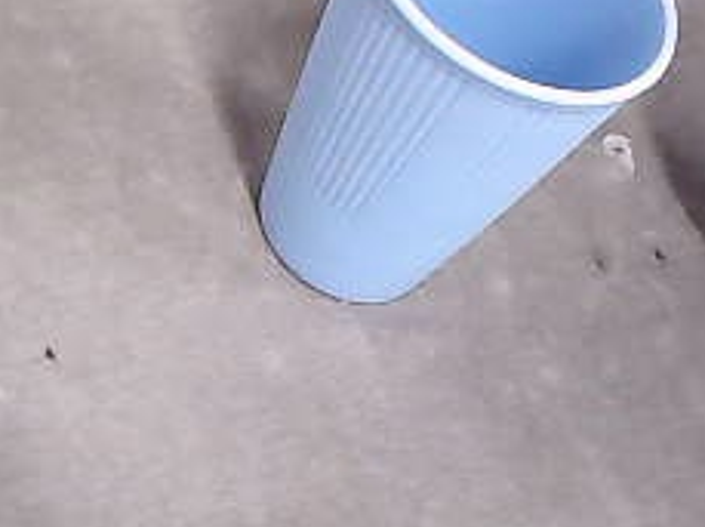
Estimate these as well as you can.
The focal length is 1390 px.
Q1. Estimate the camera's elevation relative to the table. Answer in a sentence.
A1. The lens's height over the table is 313 mm.

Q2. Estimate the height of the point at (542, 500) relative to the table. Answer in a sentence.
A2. Measured up from the table, the point at (542, 500) is at 0 mm.

